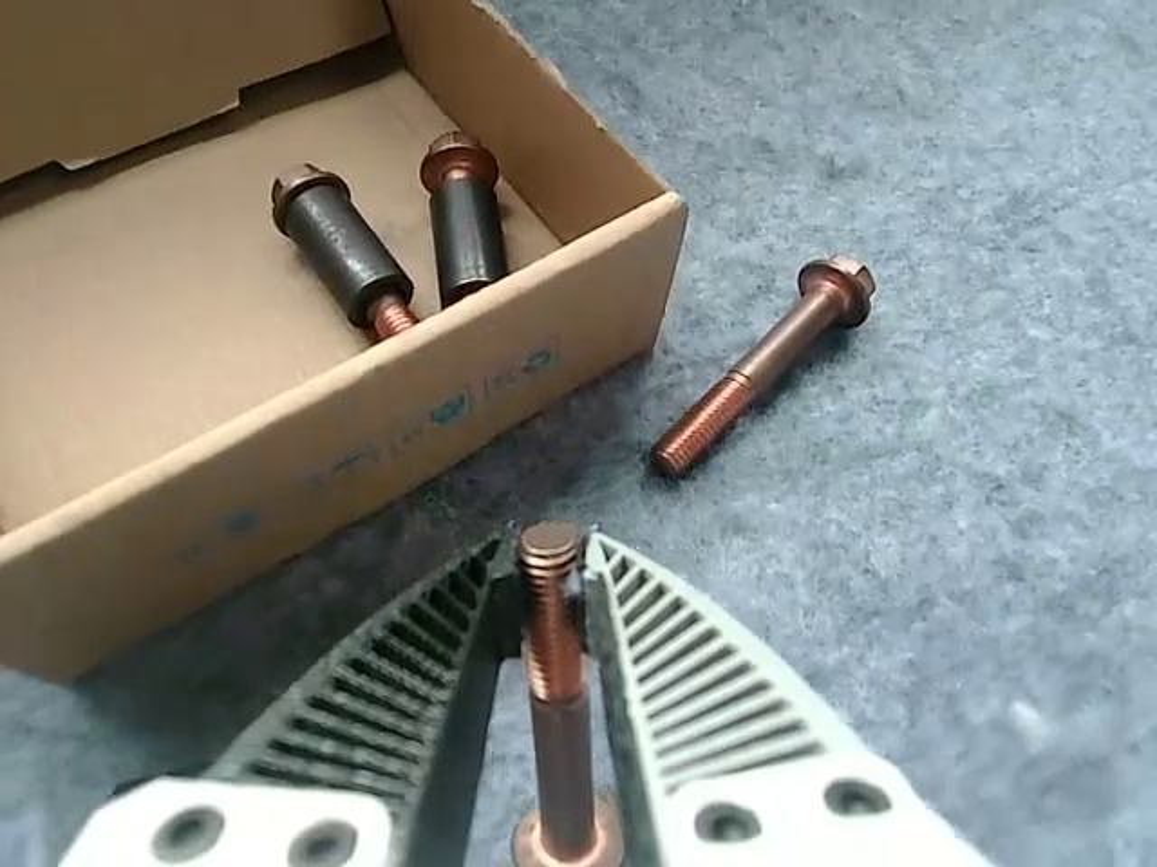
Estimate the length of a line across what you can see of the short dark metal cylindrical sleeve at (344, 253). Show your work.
True size ≈ 1.7 cm
Edge pixels: (317, 273), (373, 233)
Size in pixels = sqrt((373 - 317)^2 + (273 - 233)^2) = 69 px
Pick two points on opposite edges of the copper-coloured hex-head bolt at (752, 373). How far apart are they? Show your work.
True size ≈ 7.5 cm
Edge pixels: (657, 470), (862, 264)
Size in pixels = sqrt((862 - 657)^2 + (470 - 264)^2) = 291 px
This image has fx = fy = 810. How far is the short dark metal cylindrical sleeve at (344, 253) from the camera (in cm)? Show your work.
Depth = focal length * true size / size in pixels = 810 * 1.7 / 69 = 20.0 cm
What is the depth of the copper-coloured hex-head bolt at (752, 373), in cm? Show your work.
Depth = focal length * true size / size in pixels = 810 * 7.5 / 291 = 20.9 cm
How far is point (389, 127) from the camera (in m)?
0.240
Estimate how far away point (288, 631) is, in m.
0.171
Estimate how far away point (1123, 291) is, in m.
0.226
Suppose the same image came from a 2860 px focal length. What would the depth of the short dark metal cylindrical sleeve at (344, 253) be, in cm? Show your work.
Depth = focal length * true size / size in pixels = 2860 * 1.7 / 69 = 70.5 cm
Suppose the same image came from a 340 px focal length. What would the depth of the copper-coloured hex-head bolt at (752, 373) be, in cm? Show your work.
Depth = focal length * true size / size in pixels = 340 * 7.5 / 291 = 8.8 cm
